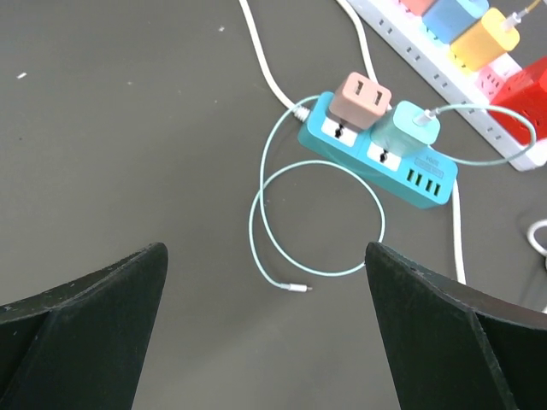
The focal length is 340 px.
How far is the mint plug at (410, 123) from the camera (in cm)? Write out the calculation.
Actual size ~ 4.7 cm
Endpoints: (390, 152), (421, 108)
Size in pixels = sqrt((421 - 390)**2 + (152 - 108)**2) = 54 px
Distance = focal length * actual size / size in pixels = 340 * 4.7 / 54 = 29.6 cm
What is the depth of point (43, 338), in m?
0.07
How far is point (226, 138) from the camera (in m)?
0.32
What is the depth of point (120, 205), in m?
0.29
